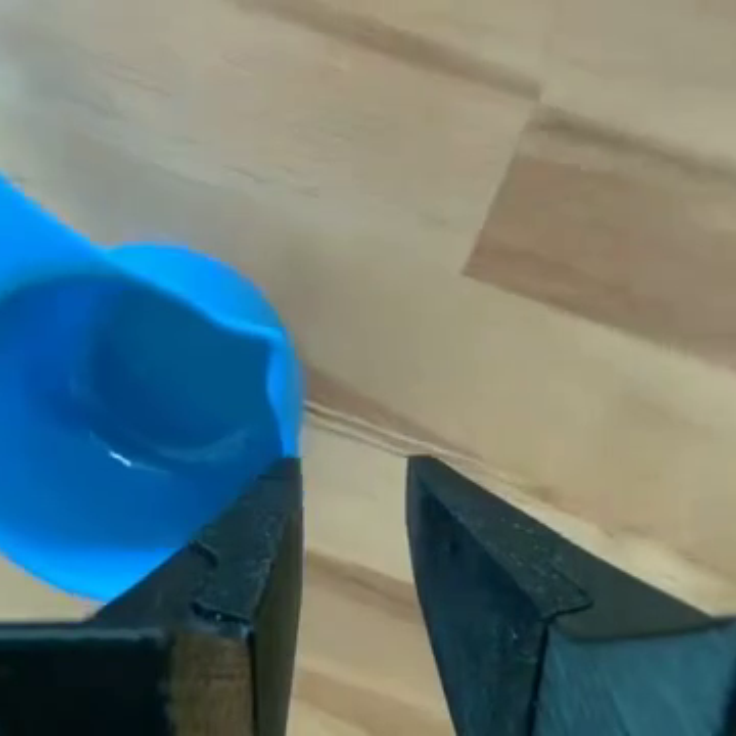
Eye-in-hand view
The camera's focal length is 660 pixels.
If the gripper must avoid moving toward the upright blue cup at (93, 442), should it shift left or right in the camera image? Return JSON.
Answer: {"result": "right"}
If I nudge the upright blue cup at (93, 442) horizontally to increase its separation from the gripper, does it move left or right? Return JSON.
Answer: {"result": "left"}
